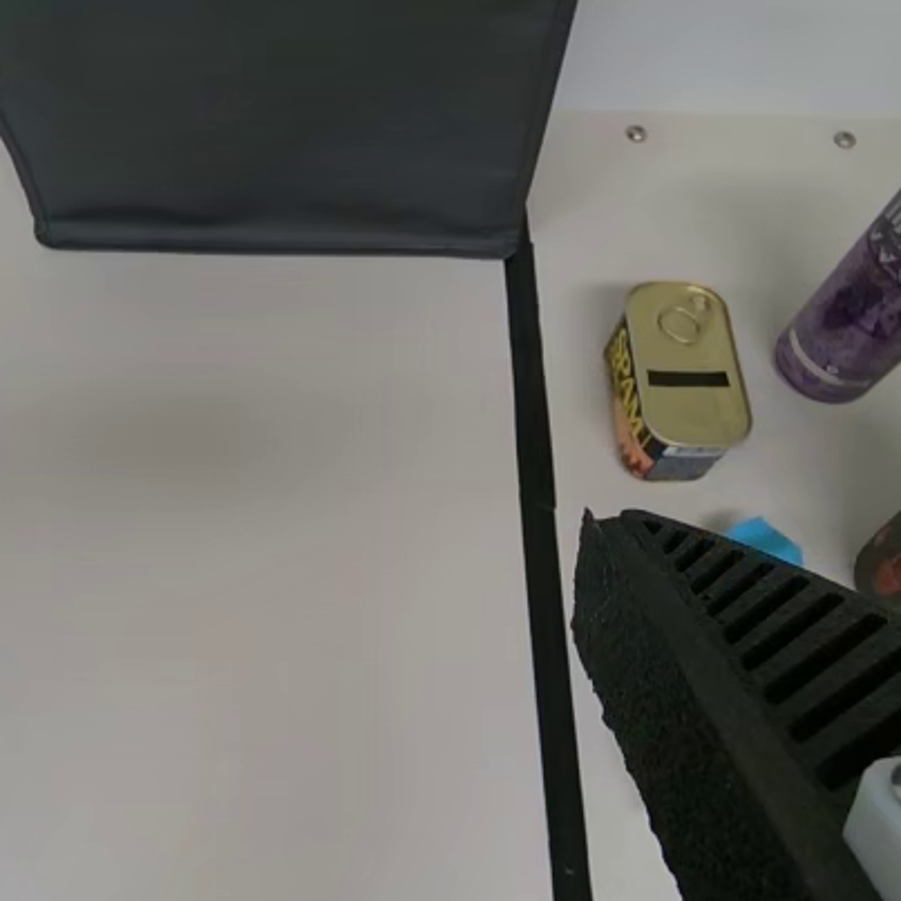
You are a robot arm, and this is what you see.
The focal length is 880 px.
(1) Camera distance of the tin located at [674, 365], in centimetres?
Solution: 45.9
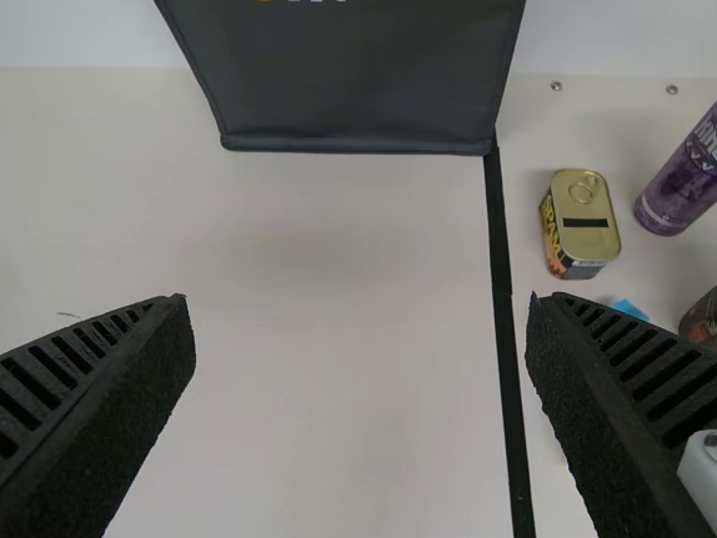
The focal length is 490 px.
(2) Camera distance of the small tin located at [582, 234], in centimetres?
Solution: 45.2
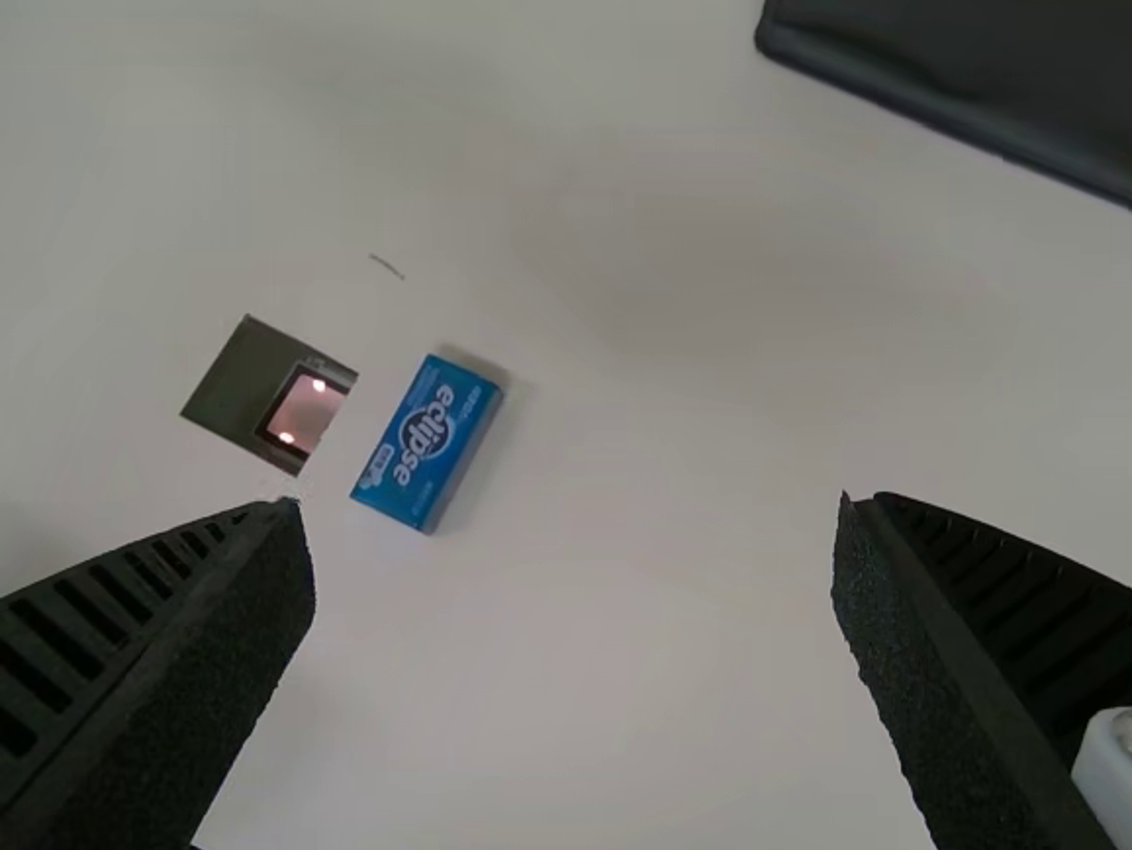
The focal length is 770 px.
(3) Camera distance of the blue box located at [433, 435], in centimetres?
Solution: 35.3
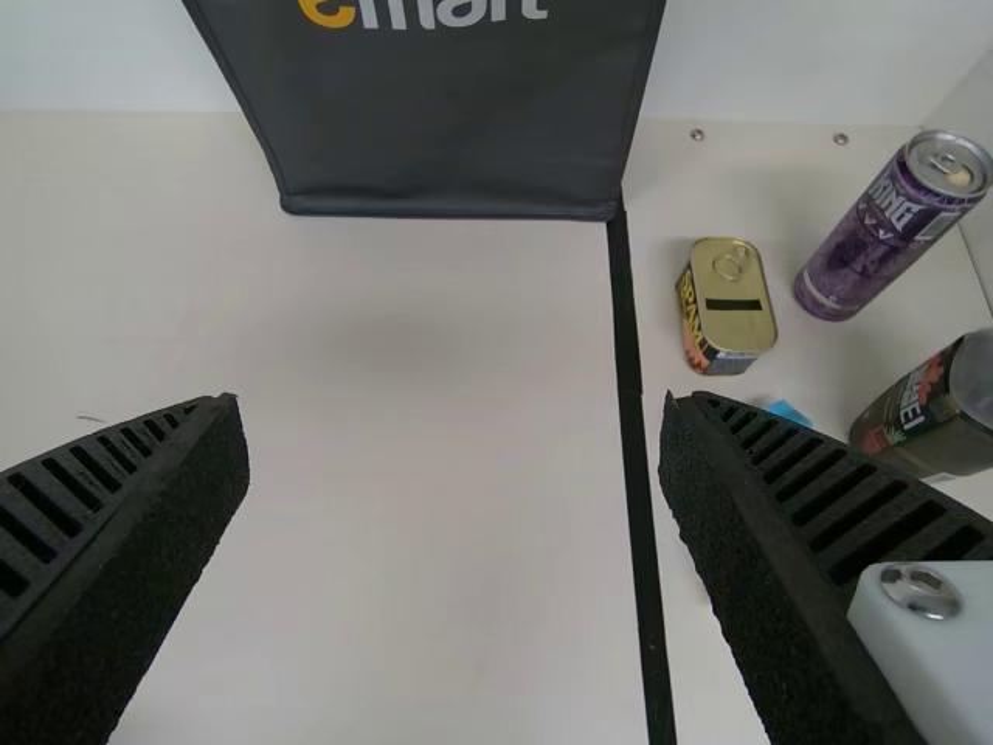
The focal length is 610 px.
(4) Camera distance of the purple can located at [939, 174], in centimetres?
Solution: 37.8
